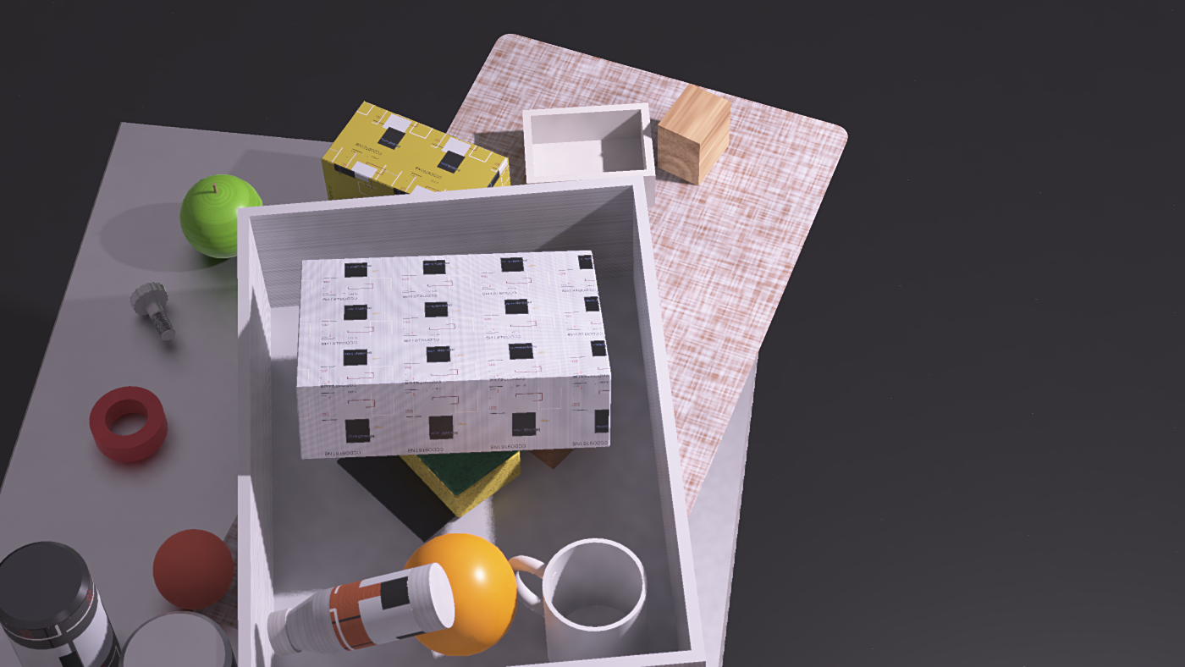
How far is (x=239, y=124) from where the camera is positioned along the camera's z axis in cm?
281.1

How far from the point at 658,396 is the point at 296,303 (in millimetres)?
333

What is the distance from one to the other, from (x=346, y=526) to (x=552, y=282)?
23.6 centimetres

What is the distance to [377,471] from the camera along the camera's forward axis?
1.69m

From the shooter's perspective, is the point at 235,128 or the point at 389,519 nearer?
the point at 389,519

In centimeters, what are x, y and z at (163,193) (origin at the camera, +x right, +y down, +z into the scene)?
(-34.6, -11.3, 185.4)

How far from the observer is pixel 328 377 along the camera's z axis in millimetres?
1528

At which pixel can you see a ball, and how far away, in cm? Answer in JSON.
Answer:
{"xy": [193, 569], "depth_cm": 159.6}

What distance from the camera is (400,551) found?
1658mm

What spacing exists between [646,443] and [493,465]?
0.12 metres

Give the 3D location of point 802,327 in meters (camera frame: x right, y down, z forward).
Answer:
(0.240, -0.007, 2.624)

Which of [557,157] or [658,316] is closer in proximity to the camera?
[658,316]

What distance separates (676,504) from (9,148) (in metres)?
1.51

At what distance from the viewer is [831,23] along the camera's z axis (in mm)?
2887

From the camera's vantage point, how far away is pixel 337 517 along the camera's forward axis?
1.68 metres

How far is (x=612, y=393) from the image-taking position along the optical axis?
68.21 inches

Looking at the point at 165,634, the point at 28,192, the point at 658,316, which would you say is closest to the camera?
the point at 165,634

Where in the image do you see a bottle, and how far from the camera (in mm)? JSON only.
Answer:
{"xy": [366, 613], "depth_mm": 1481}

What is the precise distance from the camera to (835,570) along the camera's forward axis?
8.022 feet
